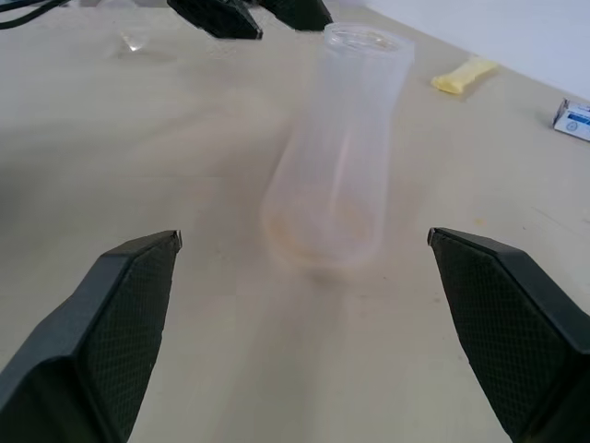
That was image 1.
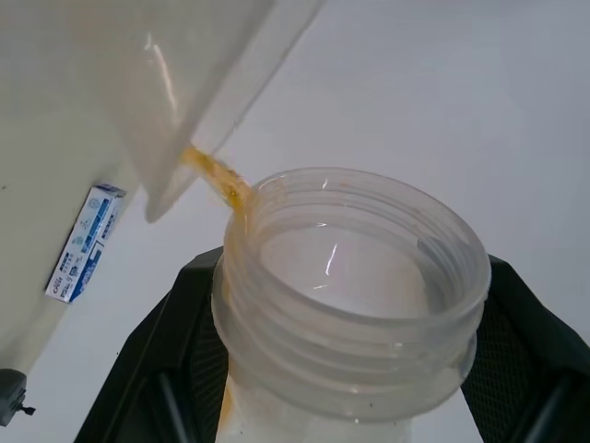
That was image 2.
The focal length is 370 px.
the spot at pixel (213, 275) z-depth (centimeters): 7.4
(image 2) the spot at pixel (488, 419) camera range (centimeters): 7.2
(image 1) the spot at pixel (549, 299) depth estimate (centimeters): 6.3
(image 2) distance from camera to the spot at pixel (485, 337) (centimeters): 7.4
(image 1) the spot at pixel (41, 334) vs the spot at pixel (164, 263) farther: spot at pixel (164, 263)
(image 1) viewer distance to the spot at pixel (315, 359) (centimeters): 19.1
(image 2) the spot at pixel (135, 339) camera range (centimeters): 6.3
